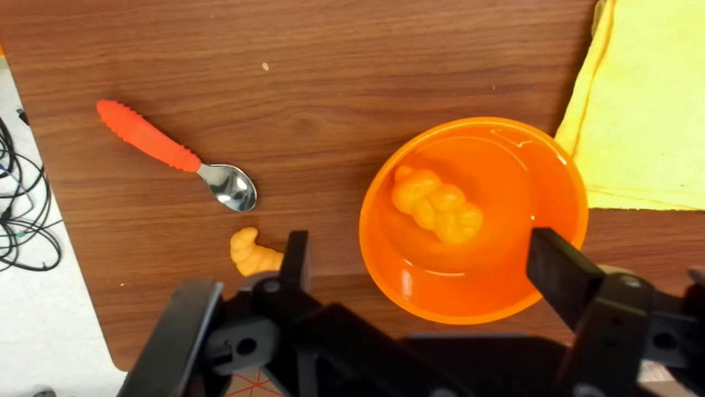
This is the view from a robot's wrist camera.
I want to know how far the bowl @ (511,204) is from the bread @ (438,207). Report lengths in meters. 0.065
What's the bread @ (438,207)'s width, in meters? 0.041
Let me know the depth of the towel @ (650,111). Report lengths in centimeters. 29.7
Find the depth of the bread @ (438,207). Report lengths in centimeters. 31.3
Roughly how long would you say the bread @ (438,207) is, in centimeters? 8.0
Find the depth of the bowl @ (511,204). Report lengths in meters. 0.328
